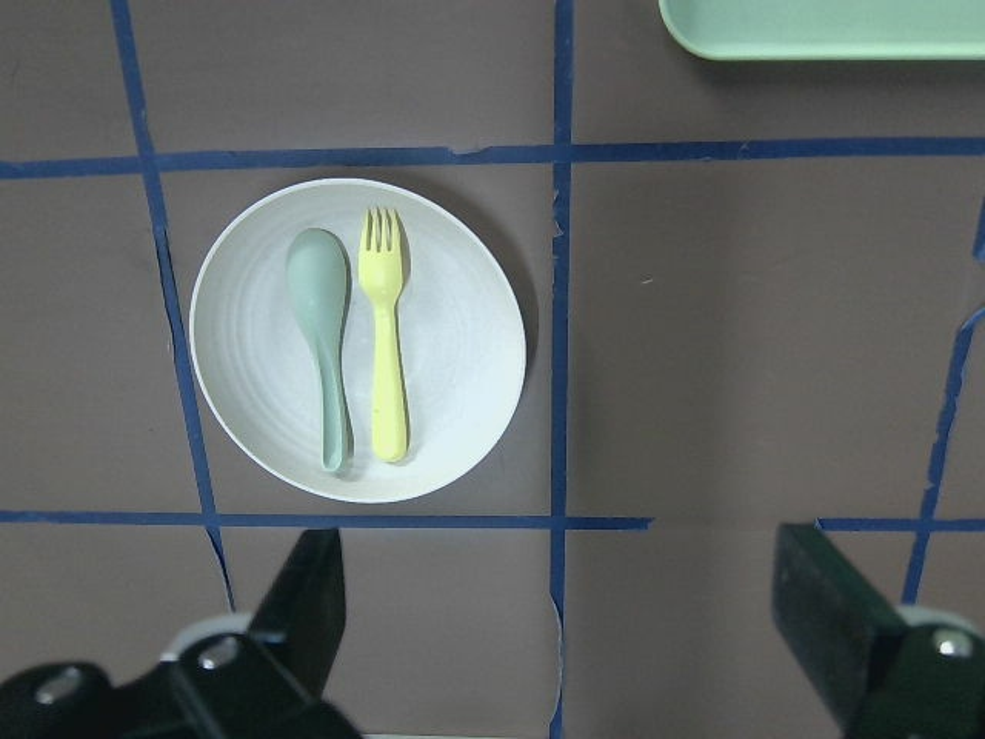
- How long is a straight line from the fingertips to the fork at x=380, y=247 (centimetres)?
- Estimated at 28.8 centimetres.
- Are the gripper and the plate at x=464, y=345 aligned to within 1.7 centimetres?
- No
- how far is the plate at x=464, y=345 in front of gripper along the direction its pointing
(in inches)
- About 11.3 inches along the axis.
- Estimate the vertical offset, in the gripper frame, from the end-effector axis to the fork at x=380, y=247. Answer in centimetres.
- Move 5.3 centimetres up.
